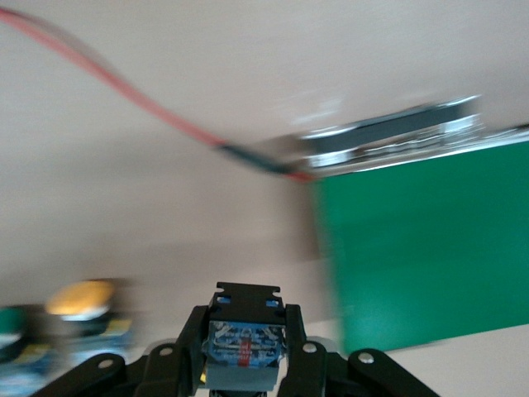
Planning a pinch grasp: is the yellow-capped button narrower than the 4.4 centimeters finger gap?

yep

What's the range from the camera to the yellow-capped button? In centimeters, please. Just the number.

26

